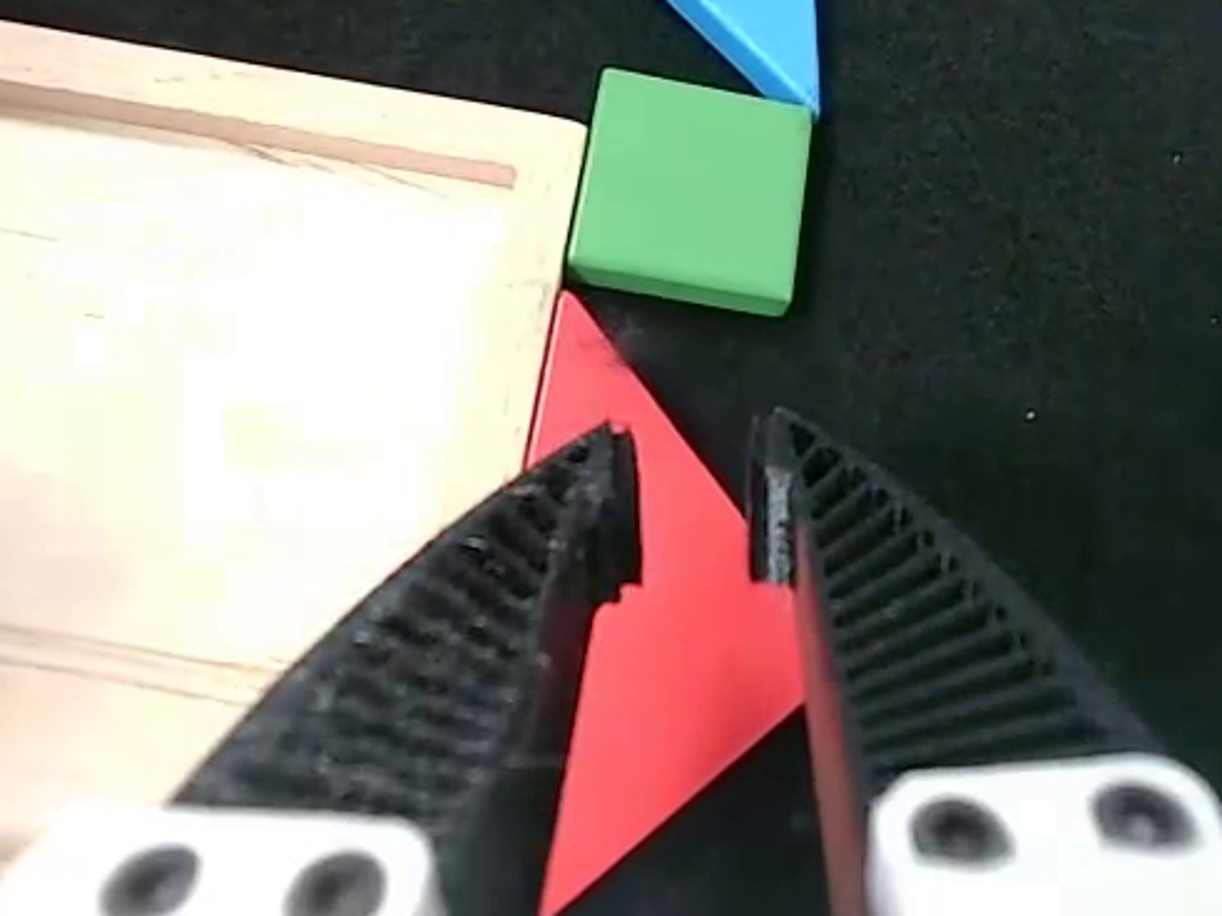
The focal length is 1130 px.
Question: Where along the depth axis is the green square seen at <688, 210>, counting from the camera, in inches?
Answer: 7.0 inches

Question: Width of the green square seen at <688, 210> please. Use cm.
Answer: 3.5 centimetres

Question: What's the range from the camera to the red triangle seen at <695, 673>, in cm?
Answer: 15.7 centimetres

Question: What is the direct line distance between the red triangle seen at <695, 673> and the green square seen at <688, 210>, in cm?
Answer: 6.9 centimetres

